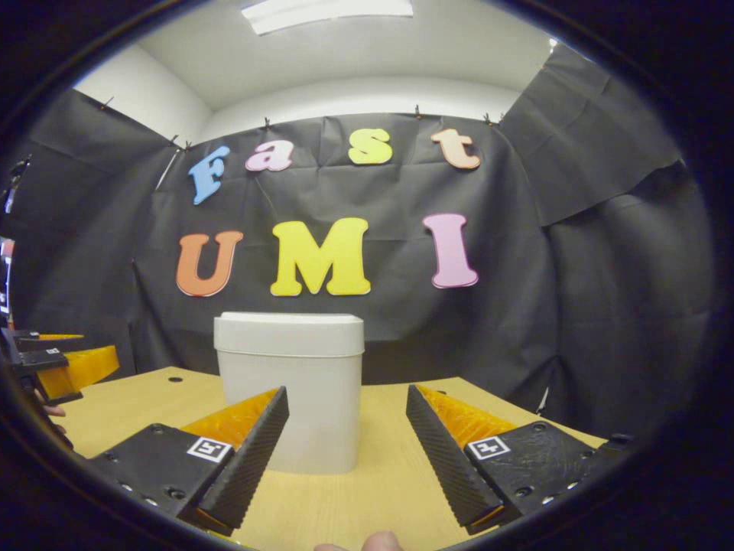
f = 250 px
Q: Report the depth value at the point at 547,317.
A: 71.5 centimeters.
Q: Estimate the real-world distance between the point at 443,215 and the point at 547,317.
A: 58.2 centimeters.
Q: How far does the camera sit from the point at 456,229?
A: 81.0 centimeters.
